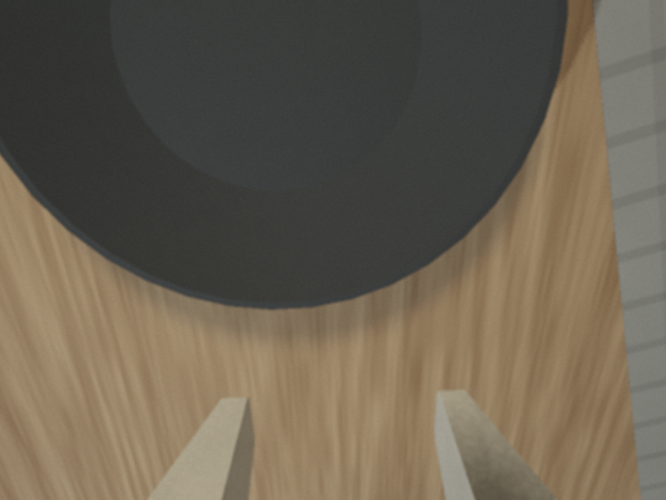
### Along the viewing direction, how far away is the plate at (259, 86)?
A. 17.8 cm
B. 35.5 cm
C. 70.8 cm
A

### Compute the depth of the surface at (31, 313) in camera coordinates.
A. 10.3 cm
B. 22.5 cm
B

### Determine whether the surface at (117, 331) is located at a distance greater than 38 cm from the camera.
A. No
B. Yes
A

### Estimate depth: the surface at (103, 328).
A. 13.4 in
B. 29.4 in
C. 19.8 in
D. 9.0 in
D

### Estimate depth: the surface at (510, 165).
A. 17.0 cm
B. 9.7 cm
A

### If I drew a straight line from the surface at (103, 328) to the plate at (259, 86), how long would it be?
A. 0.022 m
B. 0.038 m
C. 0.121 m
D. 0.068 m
C

